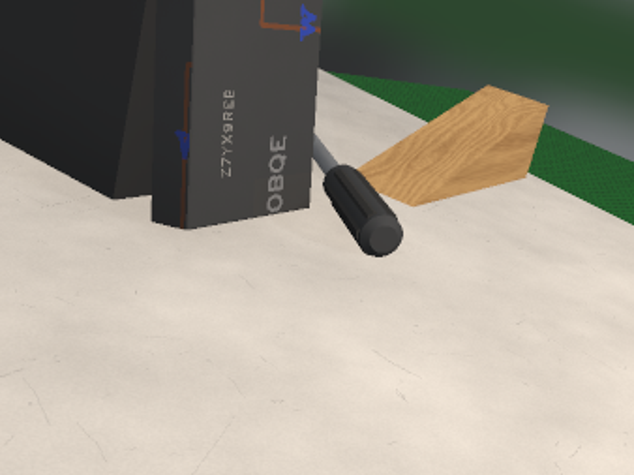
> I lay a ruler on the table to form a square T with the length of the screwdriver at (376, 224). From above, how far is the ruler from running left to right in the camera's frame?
18 deg
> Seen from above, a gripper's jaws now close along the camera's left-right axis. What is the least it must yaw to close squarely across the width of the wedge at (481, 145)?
31 deg
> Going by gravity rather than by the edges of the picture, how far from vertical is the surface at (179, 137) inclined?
0 deg
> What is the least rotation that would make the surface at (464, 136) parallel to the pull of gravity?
72 deg
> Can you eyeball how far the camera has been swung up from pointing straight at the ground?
71 deg
